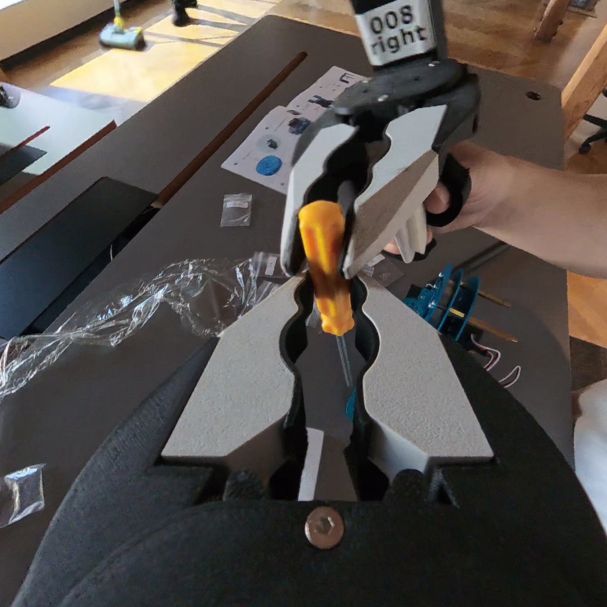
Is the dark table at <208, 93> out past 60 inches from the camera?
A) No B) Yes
A
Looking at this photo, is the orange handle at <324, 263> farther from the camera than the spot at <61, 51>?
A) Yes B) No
B
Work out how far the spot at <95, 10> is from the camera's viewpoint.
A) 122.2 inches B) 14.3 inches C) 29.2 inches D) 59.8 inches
A
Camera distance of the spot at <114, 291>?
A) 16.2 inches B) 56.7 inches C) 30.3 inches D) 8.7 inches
A
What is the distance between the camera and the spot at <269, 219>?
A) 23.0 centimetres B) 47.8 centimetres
B
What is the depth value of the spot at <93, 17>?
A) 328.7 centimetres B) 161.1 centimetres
A
